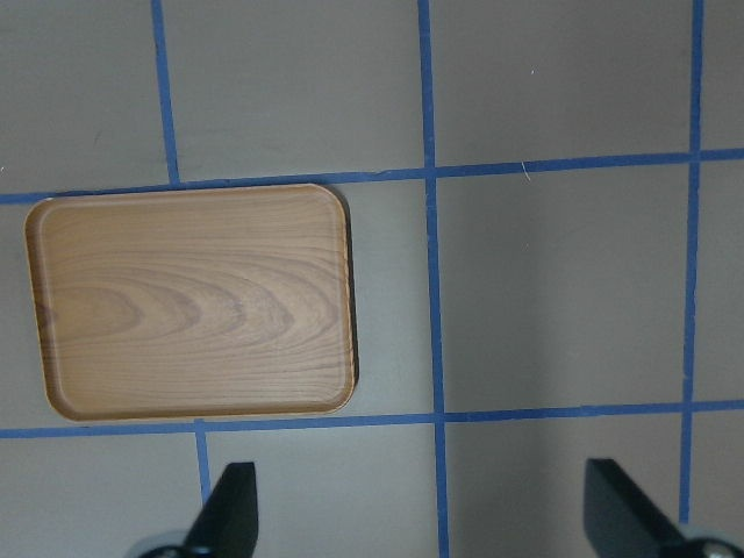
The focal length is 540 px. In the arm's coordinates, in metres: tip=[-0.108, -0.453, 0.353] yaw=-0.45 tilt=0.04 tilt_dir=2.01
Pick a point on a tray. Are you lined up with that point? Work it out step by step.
Tray: pixel (198, 302)
Going straight down, the gripper lands at: (401, 306)
Offset right in the image ≈ -0.200 m
Offset up in the image ≈ 0.007 m
Image right, in the arm's axes = (cos(yaw), sin(yaw)) = (cos(-0.45), sin(-0.45)) = (0.900, -0.435)
Image up, in the arm's axes = (-sin(yaw), cos(yaw)) = (0.435, 0.900)
Move = offset right × image right + offset up × image up = -0.200 × (0.900, -0.435) + 0.007 × (0.435, 0.900) = (-0.177, 0.093) m
Goal = tip + move = (-0.108, -0.453) + (-0.177, 0.093) = (-0.285, -0.360) m
Length of the move = √((-0.177)² + 0.093²) = 0.200 m
Lined up (within 0.02 m)? 0.200 ≥ 0.02, so no
